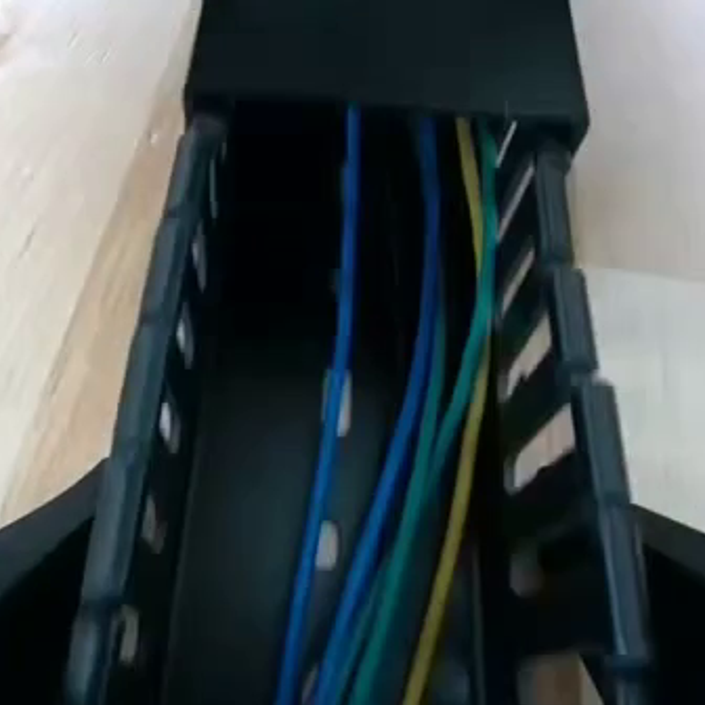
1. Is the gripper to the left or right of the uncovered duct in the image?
right
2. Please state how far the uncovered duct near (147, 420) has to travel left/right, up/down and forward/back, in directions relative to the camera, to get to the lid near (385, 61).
3.0 cm to the right; 5.0 cm up; 1.8 cm forward
